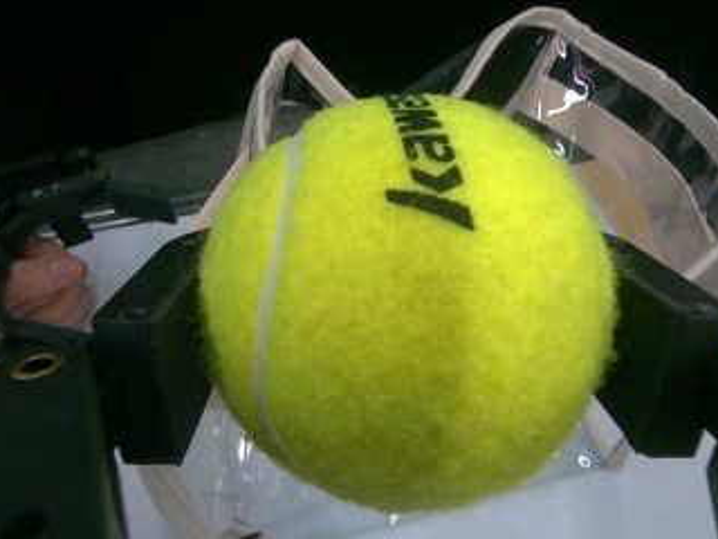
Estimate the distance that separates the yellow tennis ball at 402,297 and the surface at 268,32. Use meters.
1.111 meters
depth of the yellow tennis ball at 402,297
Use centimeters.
Close to 6.2 centimeters.
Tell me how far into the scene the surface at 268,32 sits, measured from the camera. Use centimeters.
The camera is 103.1 centimeters from the surface at 268,32.
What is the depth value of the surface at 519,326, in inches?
Depth: 2.5 inches.
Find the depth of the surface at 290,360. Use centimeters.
6.6 centimeters, roughly.
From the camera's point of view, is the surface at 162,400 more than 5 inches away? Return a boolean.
False
